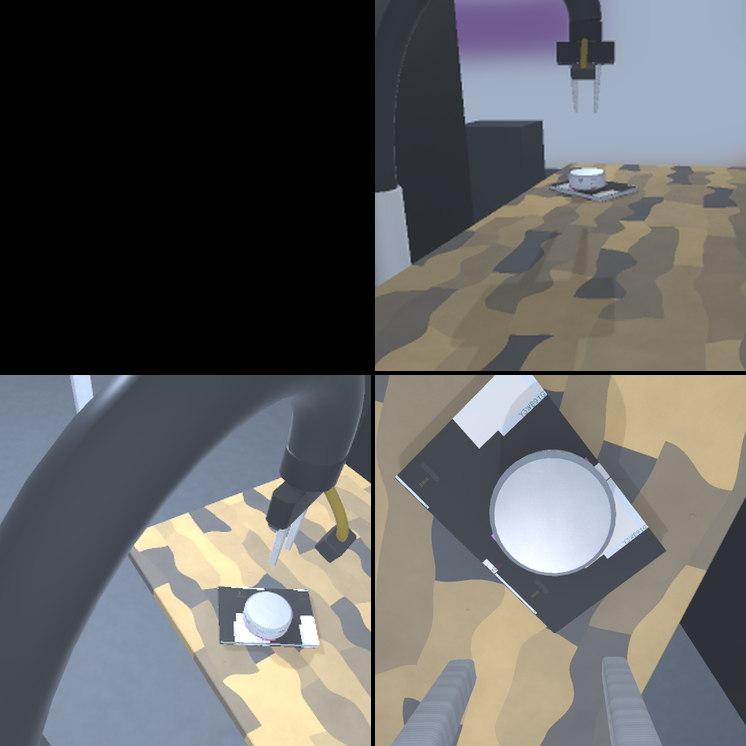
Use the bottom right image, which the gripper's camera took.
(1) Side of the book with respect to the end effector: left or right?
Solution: Left.
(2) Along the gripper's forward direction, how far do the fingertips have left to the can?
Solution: Around 13.3 cm.
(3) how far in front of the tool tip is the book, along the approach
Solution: Around 16.7 cm.
